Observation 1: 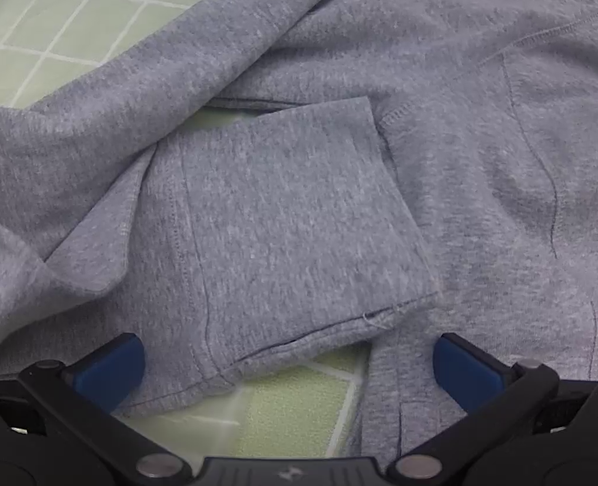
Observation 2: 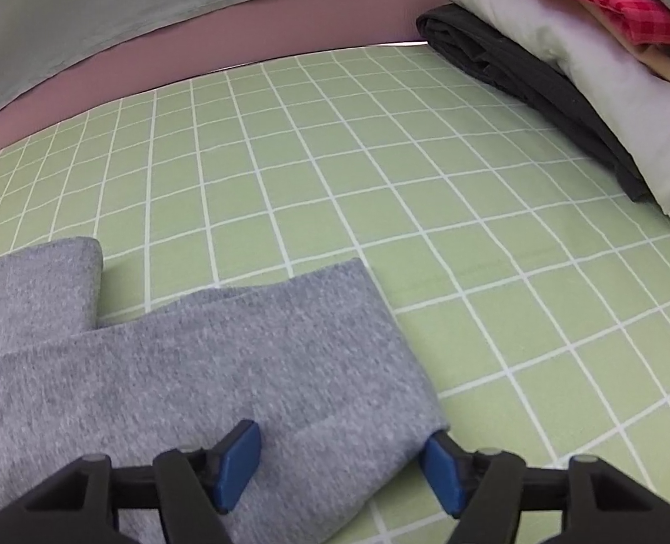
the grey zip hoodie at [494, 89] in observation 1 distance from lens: 17.8 cm
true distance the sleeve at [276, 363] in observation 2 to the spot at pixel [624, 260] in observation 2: 21.3 cm
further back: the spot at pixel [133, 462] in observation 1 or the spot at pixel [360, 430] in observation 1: The spot at pixel [360, 430] in observation 1
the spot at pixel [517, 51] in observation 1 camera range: 18.0 cm
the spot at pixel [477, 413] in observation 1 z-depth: 7.6 cm
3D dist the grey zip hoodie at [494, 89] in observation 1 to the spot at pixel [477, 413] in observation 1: 15.6 cm
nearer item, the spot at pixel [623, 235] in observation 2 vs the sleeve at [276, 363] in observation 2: The sleeve at [276, 363] in observation 2
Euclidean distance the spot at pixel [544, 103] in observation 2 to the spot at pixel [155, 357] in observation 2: 34.6 cm
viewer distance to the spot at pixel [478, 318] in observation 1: 14.9 cm
